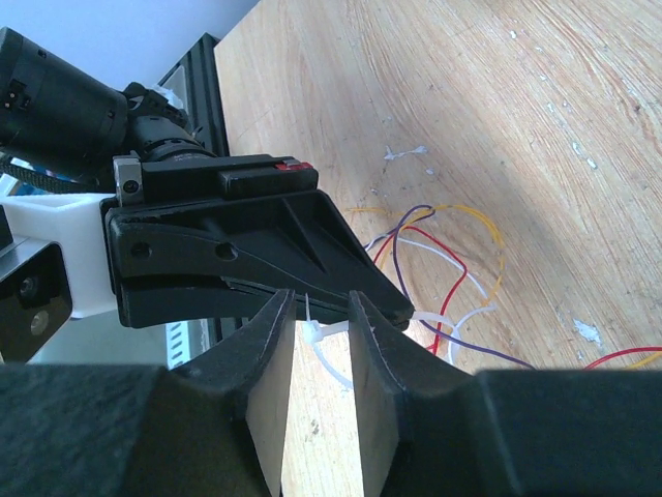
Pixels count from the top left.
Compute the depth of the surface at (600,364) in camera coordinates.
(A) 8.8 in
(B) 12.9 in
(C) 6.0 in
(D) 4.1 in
(A) 8.8 in
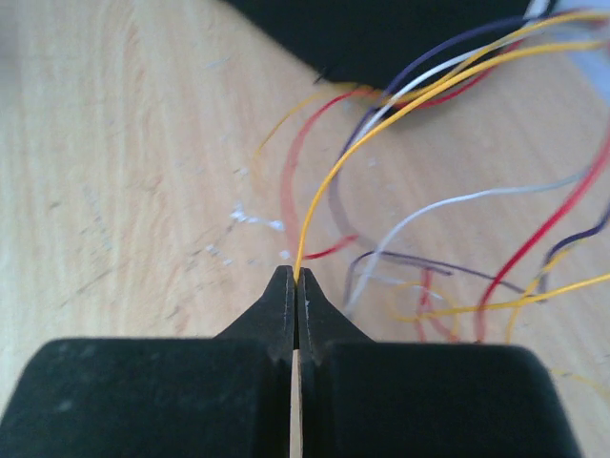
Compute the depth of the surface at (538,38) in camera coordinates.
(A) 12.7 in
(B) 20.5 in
(B) 20.5 in
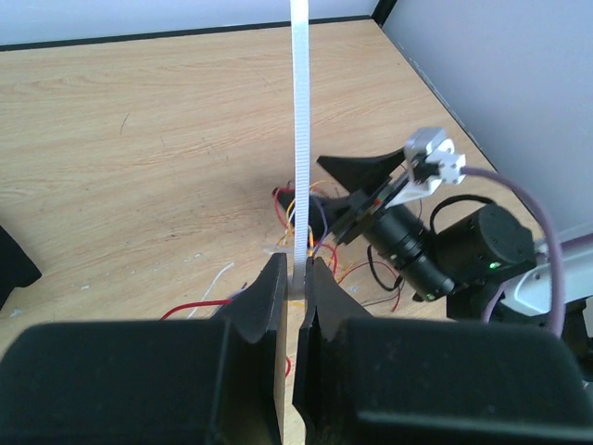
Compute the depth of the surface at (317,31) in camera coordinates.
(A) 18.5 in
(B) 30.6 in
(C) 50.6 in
(B) 30.6 in
